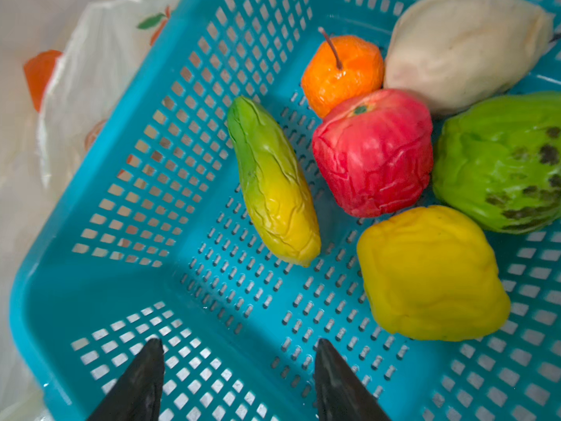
Question: In a depth image where larger numbers mean farther from the camera, which would have the larger value, the green fruit at pixel [529, 153] or the orange at pixel [343, 73]?
Answer: the orange

Question: Which way does the green fruit at pixel [529, 153] slide in the picture if it's pulled away from the orange at pixel [343, 73], left or right?
Answer: right

Question: If a scanner read the photo column by column starting from the left, which would it reach first: the orange at pixel [343, 73] or the green fruit at pixel [529, 153]?
Answer: the orange

Question: If you slide a card upward over the picture from the bottom, which of the orange at pixel [343, 73] or the green fruit at pixel [529, 153] disappears later?
Answer: the orange

